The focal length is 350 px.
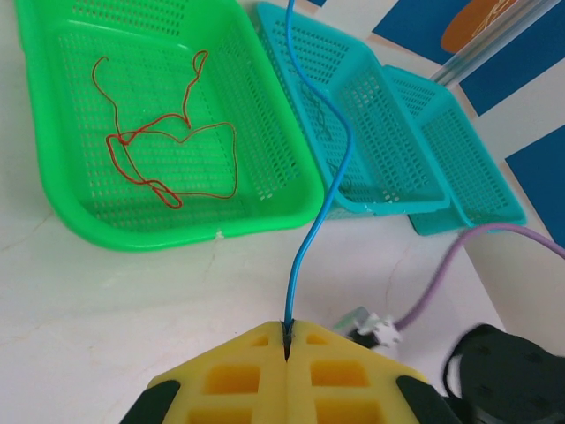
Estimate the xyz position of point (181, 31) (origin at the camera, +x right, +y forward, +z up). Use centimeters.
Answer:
(-14.4, 48.8, 25.5)

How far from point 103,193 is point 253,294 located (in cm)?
18.9

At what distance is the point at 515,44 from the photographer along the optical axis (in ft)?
2.298

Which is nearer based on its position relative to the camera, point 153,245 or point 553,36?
point 153,245

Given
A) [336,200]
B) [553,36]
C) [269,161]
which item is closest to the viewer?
[336,200]

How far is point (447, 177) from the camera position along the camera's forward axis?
0.783 metres

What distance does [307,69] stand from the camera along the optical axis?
628 mm

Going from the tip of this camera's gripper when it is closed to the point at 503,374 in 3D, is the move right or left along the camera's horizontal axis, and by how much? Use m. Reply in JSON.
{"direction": "right", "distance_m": 0.132}

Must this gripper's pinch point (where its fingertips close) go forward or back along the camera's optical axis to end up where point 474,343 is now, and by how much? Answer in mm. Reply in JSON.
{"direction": "forward", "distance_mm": 134}

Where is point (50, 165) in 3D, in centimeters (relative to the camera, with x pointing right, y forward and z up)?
(-16.1, 23.9, 3.2)

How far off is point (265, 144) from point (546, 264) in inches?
23.50

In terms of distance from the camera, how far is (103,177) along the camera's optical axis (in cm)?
35.2

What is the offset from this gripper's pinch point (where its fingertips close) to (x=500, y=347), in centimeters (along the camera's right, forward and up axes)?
(13.8, 12.6, -5.2)

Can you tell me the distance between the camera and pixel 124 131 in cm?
39.0

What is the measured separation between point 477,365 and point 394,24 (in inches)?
23.89

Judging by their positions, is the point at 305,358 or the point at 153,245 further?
the point at 153,245

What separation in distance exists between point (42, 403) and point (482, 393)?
30.1 cm

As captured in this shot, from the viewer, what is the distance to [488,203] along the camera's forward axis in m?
0.718

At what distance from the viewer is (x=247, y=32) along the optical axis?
45.5cm

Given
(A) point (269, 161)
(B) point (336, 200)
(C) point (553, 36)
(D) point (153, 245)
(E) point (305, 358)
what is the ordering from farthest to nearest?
(C) point (553, 36), (A) point (269, 161), (B) point (336, 200), (D) point (153, 245), (E) point (305, 358)

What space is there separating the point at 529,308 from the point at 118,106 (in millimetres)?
792

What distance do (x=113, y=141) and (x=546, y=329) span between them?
0.797 m

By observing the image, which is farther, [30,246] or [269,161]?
[269,161]

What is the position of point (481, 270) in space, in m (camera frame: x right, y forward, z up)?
(0.429, 0.743, -0.128)

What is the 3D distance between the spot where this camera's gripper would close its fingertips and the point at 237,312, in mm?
289

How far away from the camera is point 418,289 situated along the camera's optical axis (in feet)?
1.824

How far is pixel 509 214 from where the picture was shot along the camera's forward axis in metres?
0.687
